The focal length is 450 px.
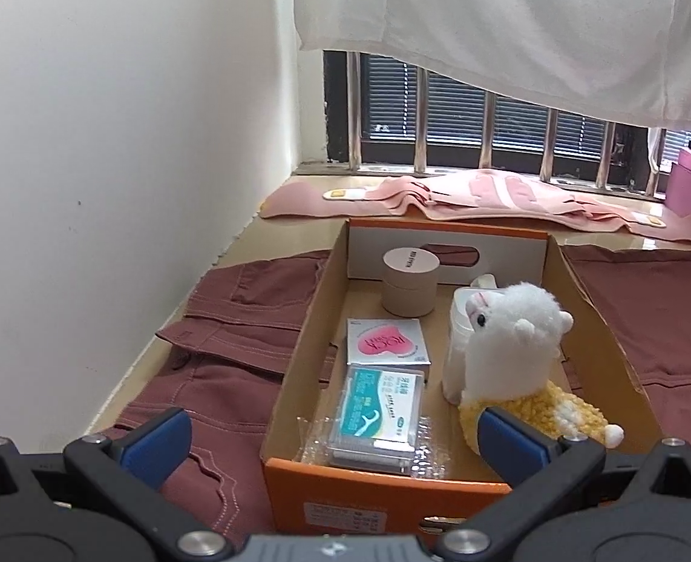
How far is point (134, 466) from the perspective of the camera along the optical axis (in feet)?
0.316

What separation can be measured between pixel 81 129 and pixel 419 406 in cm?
32.3

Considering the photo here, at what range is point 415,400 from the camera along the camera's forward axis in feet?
0.992

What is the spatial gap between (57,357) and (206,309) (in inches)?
6.80

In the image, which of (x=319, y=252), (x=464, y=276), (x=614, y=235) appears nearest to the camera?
(x=464, y=276)

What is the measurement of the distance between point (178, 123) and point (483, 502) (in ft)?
1.478

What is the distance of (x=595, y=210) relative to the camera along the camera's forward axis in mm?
707

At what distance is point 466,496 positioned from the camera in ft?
0.619

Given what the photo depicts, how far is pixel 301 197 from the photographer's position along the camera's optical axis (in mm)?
768

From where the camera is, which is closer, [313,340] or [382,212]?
[313,340]

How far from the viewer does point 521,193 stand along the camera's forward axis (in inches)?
30.76

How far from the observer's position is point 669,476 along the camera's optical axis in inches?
2.86

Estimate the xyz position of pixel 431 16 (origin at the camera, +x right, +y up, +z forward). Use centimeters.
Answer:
(15.0, 45.9, 67.9)

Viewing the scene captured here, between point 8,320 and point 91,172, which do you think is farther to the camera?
point 91,172

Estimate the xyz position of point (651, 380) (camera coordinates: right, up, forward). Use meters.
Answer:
(0.284, -0.089, 0.343)

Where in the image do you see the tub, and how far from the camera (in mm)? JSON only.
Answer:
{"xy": [454, 353], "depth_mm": 316}

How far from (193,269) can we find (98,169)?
20.9 cm

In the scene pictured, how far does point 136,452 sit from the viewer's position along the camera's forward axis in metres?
0.099
